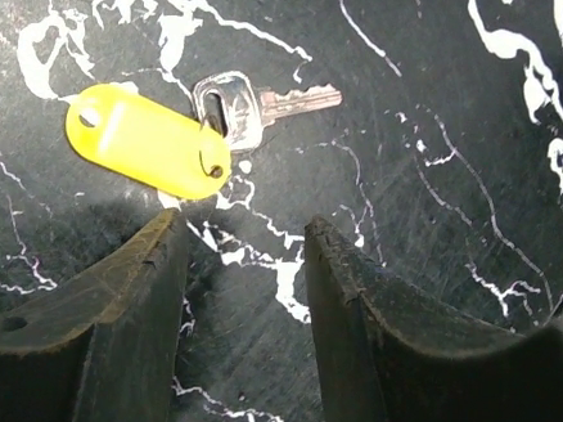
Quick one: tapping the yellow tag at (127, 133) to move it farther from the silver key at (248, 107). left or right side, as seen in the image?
right

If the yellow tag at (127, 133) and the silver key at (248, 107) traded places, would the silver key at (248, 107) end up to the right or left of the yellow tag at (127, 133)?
left

